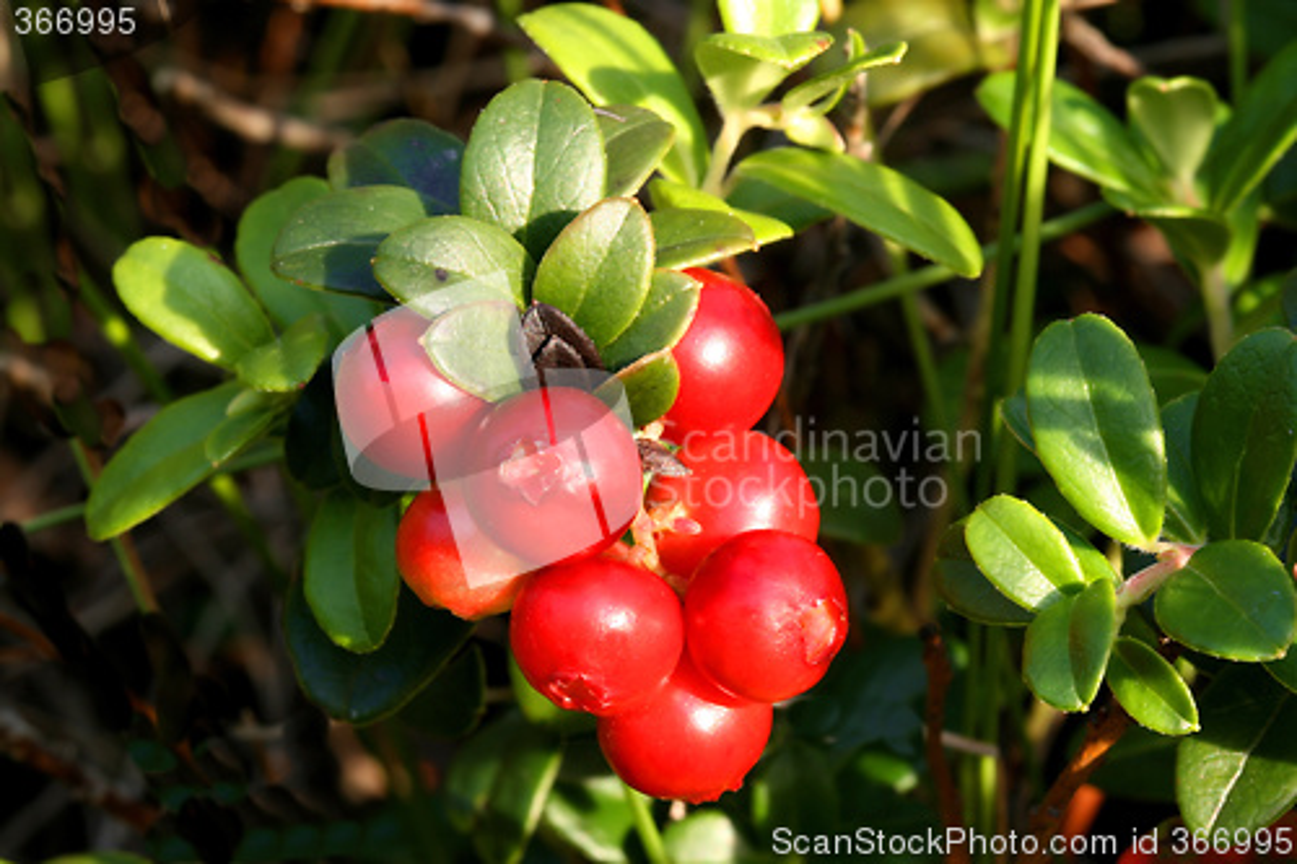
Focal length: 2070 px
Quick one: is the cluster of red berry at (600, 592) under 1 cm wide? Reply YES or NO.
NO.
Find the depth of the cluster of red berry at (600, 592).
It's 8.9 cm away.
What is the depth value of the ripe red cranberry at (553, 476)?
The camera is 8.7 cm from the ripe red cranberry at (553, 476).
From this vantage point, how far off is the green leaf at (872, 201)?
Roughly 10.5 cm from the viewpoint.
